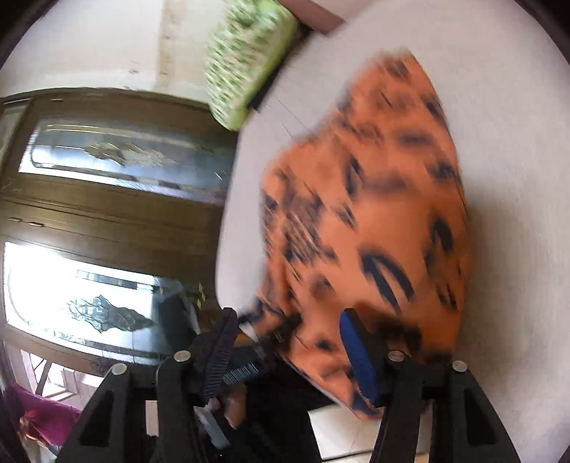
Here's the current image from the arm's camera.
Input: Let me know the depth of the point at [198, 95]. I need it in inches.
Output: 40.8
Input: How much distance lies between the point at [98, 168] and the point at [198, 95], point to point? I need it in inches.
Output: 26.1
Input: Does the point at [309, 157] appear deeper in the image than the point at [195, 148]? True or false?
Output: false
